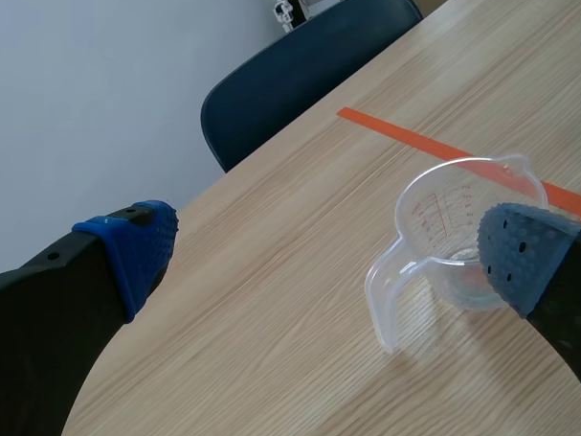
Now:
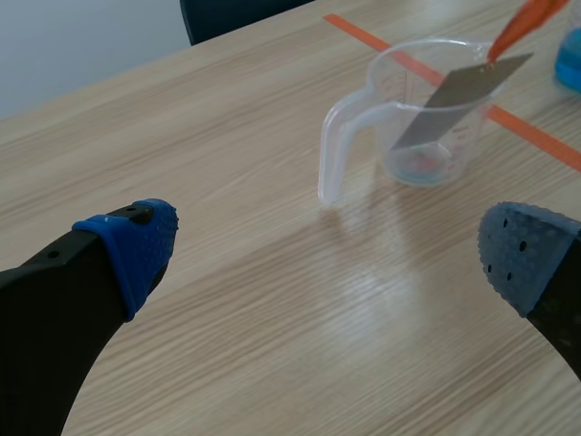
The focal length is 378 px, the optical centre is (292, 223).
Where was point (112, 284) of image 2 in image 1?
on the gripper
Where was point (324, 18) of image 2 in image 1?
[339, 114]
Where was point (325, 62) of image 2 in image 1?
[351, 166]
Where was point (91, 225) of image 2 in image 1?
on the gripper
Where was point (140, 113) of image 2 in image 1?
[191, 262]
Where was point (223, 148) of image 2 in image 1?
[274, 290]
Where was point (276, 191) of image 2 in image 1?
[335, 336]
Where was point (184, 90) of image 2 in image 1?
[225, 228]
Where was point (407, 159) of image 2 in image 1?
[463, 293]
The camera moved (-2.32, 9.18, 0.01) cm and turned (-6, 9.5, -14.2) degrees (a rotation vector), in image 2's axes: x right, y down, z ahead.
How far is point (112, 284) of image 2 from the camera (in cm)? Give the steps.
In image 1: it moves with the camera, so can't triangulate
Estimated depth ~ 8.8 cm
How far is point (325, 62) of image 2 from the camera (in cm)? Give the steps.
In image 1: (351, 166)
Lens distortion: small
With the camera's turn undone = (351, 166) rotated by (6, -9.5, 14.2) degrees = (306, 135)
Parallax in y = 135 - 62 = 73 px
Pixels from centre = 135 - 223 = -88 px
Depth = (focal length * move down - pixels from centre * move ahead) / parallax = (378 * 9.18 - (-88) * 0.01) / 73 = (3470.04 - (-0.88)) / 73 = 3470.92 / 73 = 47.5 cm
